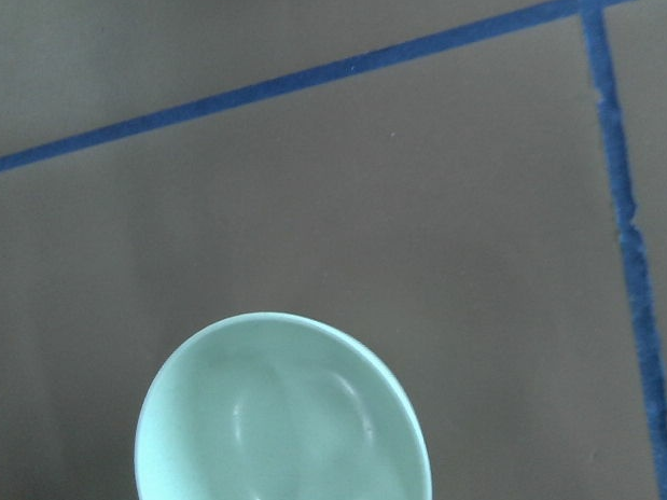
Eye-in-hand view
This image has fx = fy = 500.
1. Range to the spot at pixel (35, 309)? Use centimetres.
About 32.5 centimetres.
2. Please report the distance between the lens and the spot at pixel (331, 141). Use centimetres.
About 26.6 centimetres.
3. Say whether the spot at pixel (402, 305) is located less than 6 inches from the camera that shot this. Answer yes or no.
No.
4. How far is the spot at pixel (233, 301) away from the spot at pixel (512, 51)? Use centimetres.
About 19.4 centimetres.
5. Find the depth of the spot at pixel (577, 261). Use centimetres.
About 22.9 centimetres.
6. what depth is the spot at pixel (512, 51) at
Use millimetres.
About 239 millimetres.
